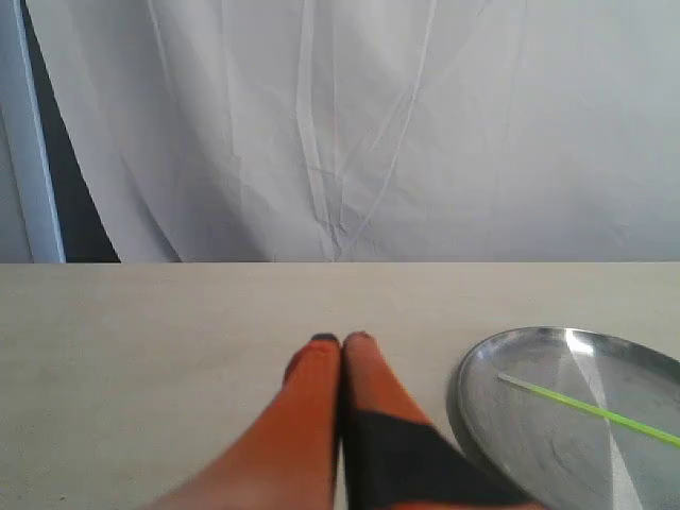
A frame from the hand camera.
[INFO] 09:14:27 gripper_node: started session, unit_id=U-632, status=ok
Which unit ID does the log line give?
The unit ID in the log line is U-632.
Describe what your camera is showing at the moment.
My orange and black gripper fingers are in the foreground, above a light-coloured tabletop. On the right is a round, shiny metal dish with a thin green stick lying in it. A pale, wrinkled sheet hangs behind the table.
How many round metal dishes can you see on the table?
There is one round metal dish on the table.
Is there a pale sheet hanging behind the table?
Yes, there is.
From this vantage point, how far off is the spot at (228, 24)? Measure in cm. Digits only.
67.0
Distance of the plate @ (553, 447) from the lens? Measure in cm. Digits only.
42.0
